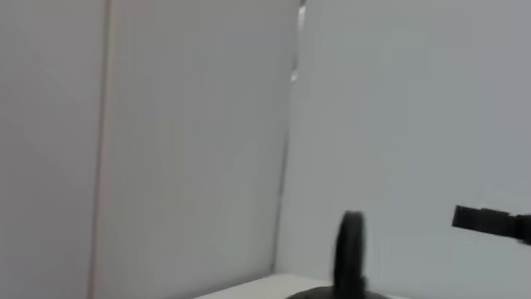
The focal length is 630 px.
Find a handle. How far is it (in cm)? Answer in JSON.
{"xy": [350, 251], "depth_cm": 41.9}
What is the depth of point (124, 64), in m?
0.624
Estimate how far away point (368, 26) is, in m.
0.877
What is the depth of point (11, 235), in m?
0.543
